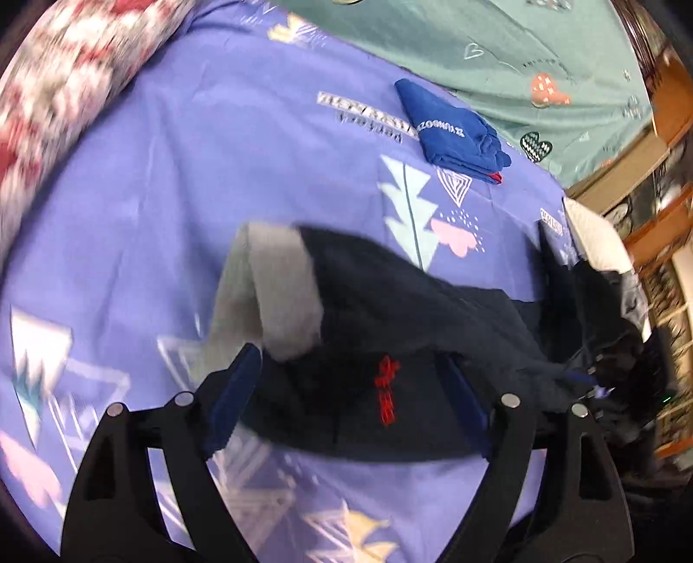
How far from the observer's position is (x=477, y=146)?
0.377 metres

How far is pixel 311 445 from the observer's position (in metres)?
0.148

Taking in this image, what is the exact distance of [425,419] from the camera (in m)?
0.180

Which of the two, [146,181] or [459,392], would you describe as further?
[146,181]

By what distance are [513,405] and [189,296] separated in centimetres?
19.9

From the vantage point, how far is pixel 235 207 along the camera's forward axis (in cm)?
21.0

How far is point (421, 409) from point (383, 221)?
0.190 m

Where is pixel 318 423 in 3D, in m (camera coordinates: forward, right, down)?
(0.153, -0.018, 0.095)

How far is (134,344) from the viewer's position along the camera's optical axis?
135 mm

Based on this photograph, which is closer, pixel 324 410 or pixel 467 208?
pixel 324 410

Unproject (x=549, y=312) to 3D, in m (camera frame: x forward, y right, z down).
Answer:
(0.391, 0.380, 0.070)

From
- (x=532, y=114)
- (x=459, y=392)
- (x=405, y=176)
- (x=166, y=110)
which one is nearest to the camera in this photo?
(x=459, y=392)

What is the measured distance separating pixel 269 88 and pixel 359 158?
0.153 m

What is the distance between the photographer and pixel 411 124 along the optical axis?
0.372 meters

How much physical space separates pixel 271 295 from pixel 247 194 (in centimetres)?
12.1

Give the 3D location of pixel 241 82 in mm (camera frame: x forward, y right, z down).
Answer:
(255, -134, -247)

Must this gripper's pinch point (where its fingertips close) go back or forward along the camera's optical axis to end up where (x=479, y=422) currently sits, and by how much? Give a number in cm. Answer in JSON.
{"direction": "back", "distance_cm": 6.4}

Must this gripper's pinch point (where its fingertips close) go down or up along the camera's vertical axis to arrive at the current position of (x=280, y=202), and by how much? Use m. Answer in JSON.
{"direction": "up", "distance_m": 0.101}

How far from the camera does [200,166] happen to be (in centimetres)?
20.5

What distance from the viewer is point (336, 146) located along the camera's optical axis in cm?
28.7

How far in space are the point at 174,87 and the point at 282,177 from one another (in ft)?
0.677

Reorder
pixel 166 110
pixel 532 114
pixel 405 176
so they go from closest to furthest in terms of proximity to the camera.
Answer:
pixel 166 110 < pixel 405 176 < pixel 532 114

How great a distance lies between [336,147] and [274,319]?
22.7 centimetres

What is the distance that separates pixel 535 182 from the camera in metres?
0.574

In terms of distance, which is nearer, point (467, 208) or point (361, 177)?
point (361, 177)

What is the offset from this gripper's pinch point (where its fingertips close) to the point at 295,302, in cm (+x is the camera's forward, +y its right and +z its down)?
(2.1, -2.9, -1.9)

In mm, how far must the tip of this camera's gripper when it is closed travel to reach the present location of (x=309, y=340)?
34
